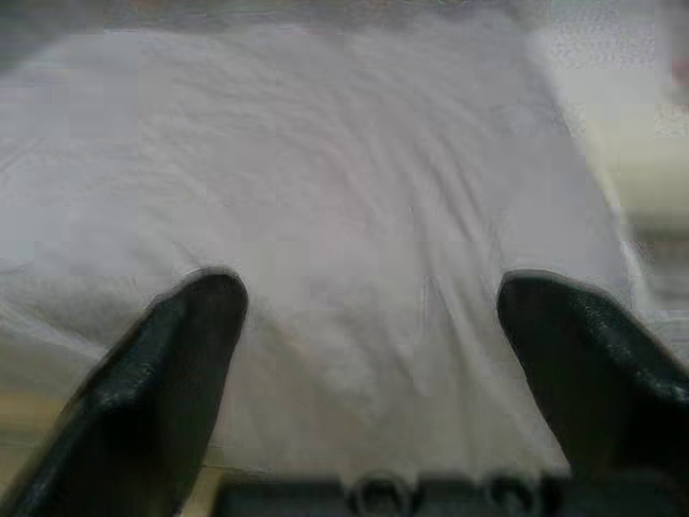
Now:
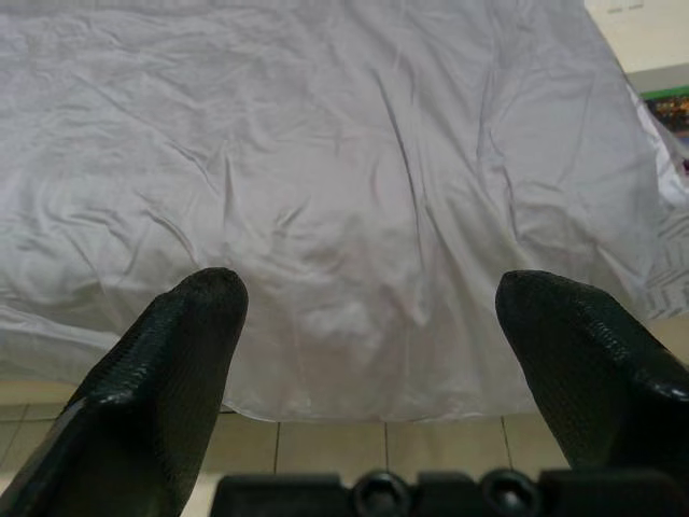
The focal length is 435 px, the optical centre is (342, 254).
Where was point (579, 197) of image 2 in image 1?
hidden
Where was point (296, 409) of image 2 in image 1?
[289, 467]
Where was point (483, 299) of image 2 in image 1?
[481, 382]
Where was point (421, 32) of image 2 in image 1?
[447, 149]
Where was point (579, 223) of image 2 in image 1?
hidden
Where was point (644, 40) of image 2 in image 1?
[629, 186]
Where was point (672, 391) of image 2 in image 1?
on the gripper
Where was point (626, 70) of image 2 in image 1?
[614, 207]
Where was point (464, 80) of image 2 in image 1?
[481, 193]
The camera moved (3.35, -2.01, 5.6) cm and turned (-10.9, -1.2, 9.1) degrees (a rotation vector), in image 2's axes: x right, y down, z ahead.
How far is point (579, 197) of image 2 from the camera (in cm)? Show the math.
In image 1: hidden, so can't triangulate
Depth by eye ≈ 34.7 cm
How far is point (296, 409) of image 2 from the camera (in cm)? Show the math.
In image 1: (289, 467)
Lens distortion: small
Without the rotation = (289, 467) rotated by (10.9, 1.2, -9.1) degrees = (327, 377)
Parallax in y = 377 - 409 = -32 px
Pixels from centre = 377 - 254 = 123 px
Depth = (focal length * move down - pixels from centre * move ahead) / parallax = (435 * (-2.01) - 123 * 5.6) / (-32) = (-874.35 - 688.8) / (-32) = -1563.15 / (-32) = 48.8 cm
